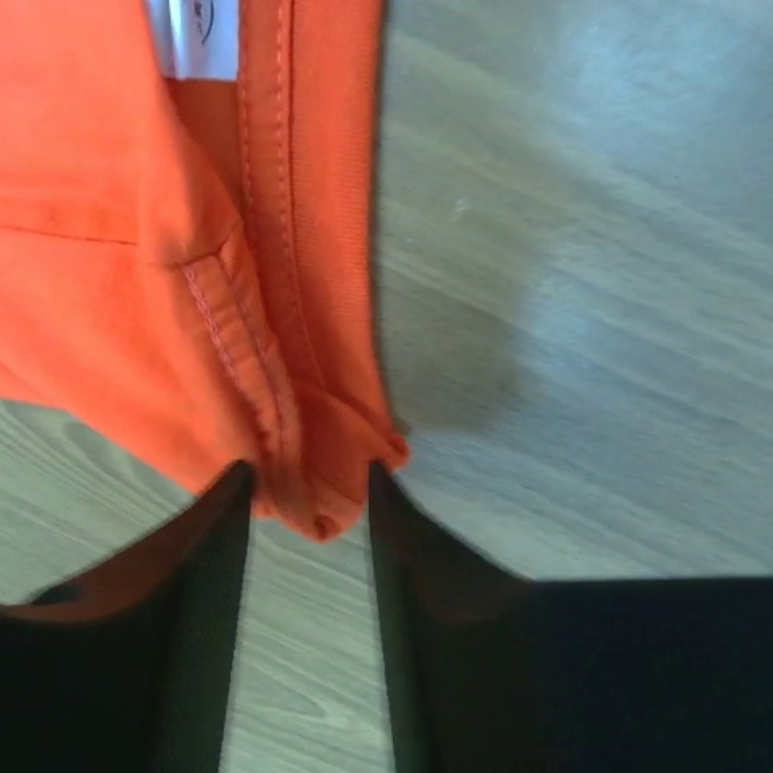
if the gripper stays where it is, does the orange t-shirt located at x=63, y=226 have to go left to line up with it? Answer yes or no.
No

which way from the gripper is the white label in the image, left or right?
Left

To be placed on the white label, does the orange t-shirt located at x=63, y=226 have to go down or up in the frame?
Up

